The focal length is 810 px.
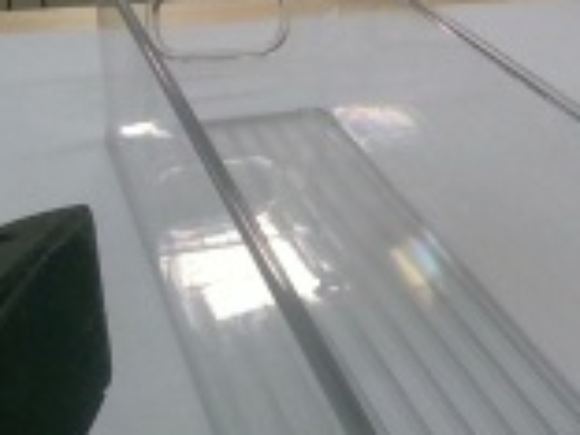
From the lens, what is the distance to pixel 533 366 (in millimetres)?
225

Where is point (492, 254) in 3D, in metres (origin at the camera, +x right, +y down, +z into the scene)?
(0.064, 0.012, 0.247)

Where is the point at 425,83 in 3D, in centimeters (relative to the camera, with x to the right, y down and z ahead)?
(4.6, -4.5, 26.8)

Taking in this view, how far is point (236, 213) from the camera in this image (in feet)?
0.48

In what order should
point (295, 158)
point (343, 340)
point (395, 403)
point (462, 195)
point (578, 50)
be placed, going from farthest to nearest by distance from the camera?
1. point (578, 50)
2. point (295, 158)
3. point (462, 195)
4. point (343, 340)
5. point (395, 403)

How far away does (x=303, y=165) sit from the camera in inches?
12.56

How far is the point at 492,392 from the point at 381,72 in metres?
0.13

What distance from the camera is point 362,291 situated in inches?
9.98

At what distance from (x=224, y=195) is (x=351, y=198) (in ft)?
0.50

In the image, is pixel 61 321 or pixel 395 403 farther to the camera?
pixel 395 403

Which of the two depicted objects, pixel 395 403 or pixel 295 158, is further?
pixel 295 158

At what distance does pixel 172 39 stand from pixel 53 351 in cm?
26.2

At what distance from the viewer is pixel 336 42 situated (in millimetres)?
326

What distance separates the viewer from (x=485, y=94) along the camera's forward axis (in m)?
0.23

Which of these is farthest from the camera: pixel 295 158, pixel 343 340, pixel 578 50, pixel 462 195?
pixel 578 50

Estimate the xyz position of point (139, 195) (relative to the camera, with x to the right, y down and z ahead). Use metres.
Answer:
(-0.049, -0.008, 0.278)

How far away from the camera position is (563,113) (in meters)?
0.20

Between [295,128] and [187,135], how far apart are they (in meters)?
0.17

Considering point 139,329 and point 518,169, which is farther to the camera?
point 139,329

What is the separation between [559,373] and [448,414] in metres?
0.04

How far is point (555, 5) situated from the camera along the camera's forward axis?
0.52 m

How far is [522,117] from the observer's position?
0.22 m

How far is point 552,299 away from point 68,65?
26.2 cm
